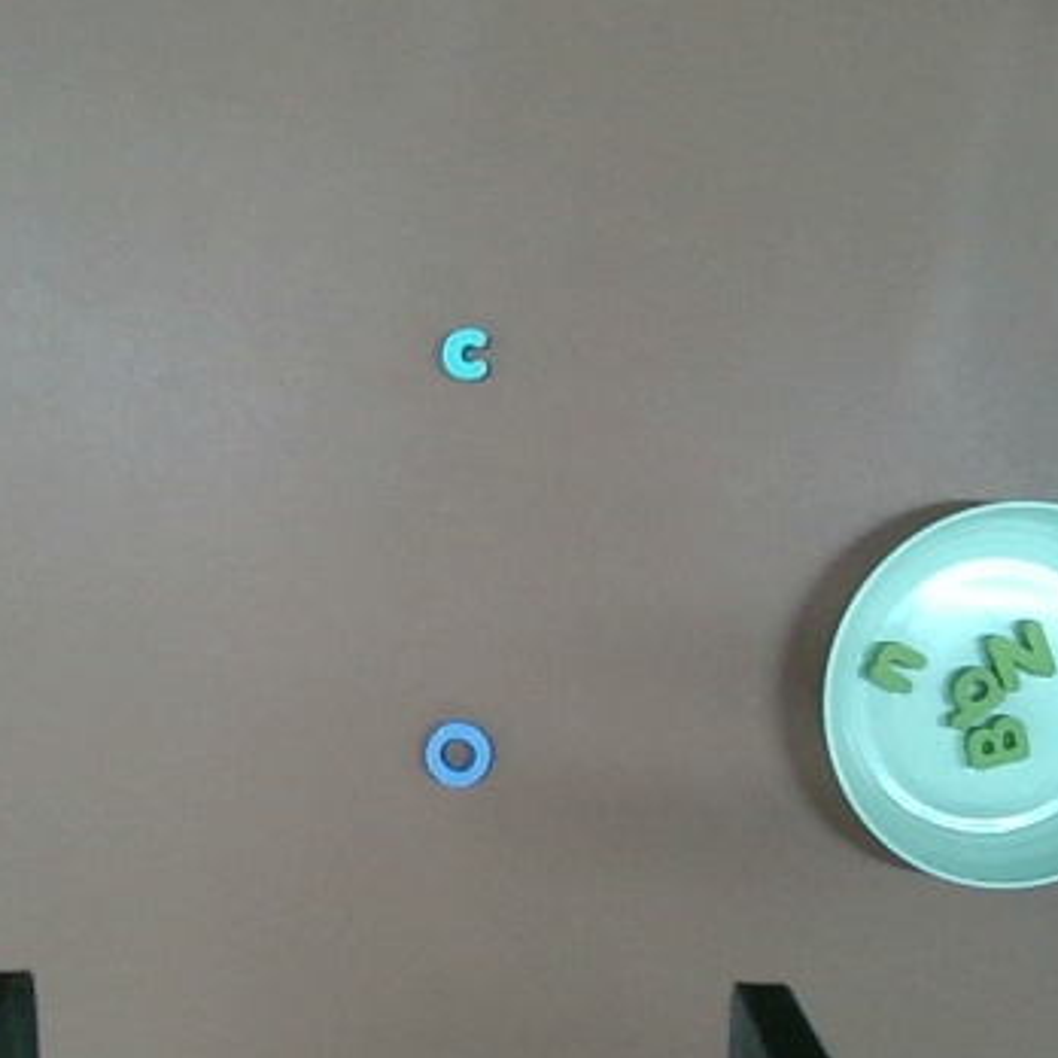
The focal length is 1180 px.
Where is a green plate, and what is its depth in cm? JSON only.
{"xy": [1013, 694], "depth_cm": 60.9}
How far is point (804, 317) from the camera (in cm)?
59.4
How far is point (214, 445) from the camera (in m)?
0.589
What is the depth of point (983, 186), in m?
0.592
